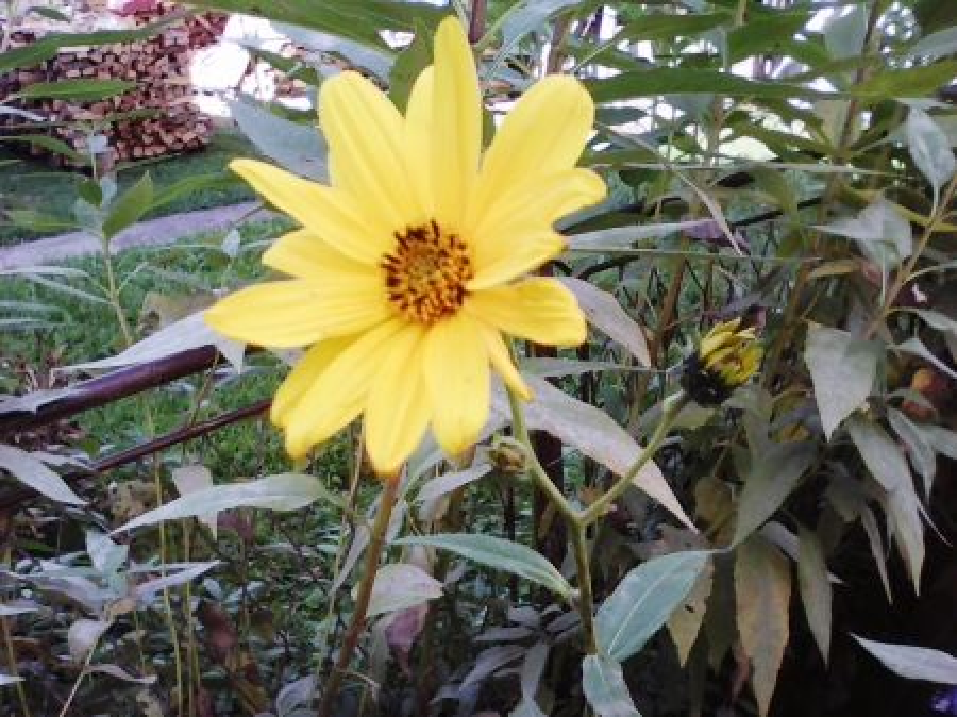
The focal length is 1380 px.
the serrated leaf at [239, 498] or the yellow petal at [454, 124] in front - The yellow petal.
viewer distance to the sunflower-like bloom at [415, 258] - 29 cm.
lens-to-wilted leaf at [590, 437] distance - 33 cm.
depth at the spot at [534, 288] - 27 cm.
distance from camera to the spot at [307, 196] - 29 cm.
